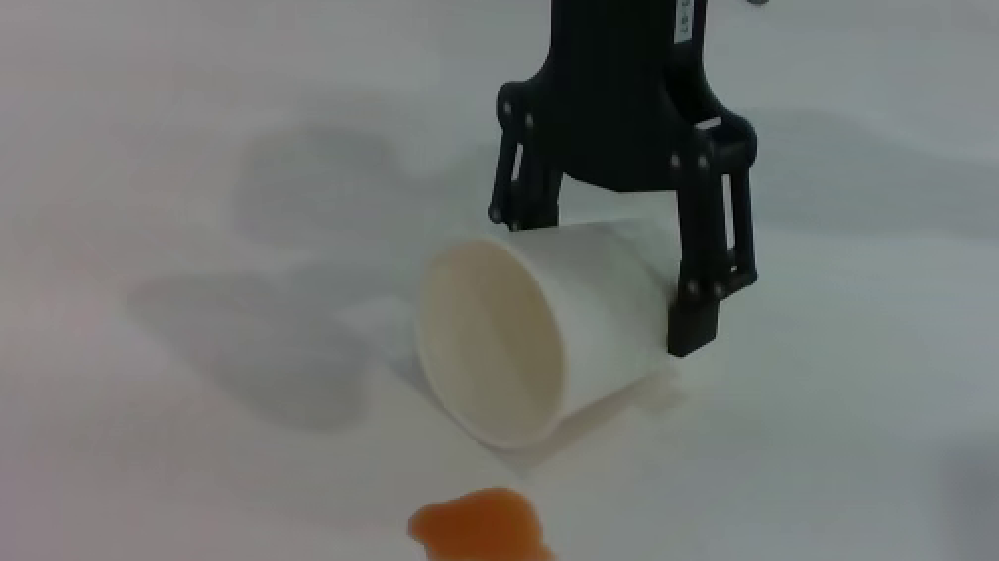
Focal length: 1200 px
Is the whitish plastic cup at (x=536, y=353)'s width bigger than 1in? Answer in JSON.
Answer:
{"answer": true}
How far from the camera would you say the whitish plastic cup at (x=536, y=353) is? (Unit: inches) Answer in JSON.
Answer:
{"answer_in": 15.0}
